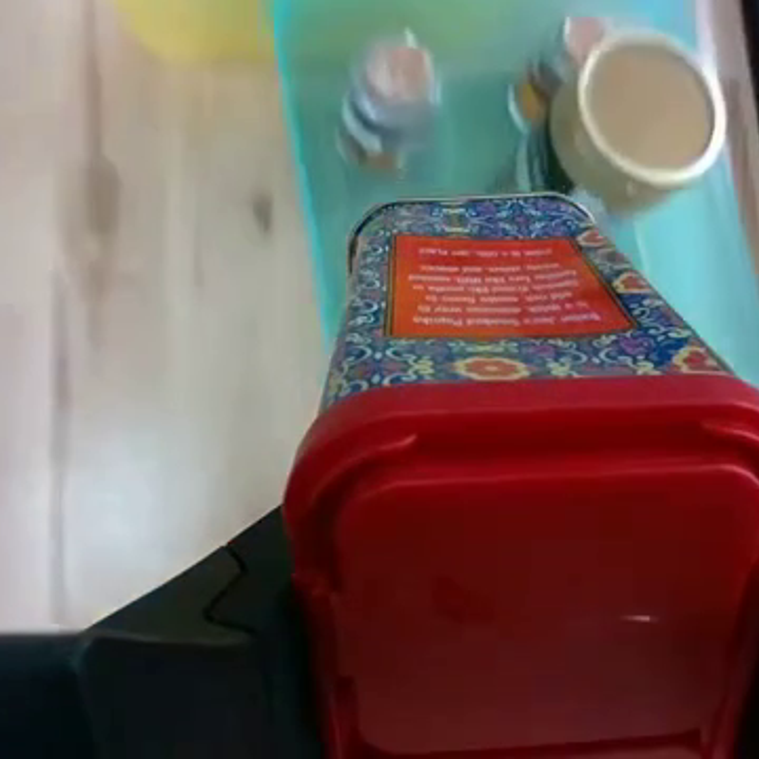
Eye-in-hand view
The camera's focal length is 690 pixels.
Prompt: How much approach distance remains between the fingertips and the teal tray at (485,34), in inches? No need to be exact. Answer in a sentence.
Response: In the gripper's forward direction, the gap from the tips to the teal tray at (485,34) measures 11 in.

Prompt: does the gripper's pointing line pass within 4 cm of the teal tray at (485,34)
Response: no

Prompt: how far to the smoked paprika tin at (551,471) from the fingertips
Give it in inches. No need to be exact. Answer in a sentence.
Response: The smoked paprika tin at (551,471) sits 2 in from the gripper's fingertips.

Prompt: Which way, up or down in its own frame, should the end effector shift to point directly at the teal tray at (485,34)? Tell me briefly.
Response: You'd move up.

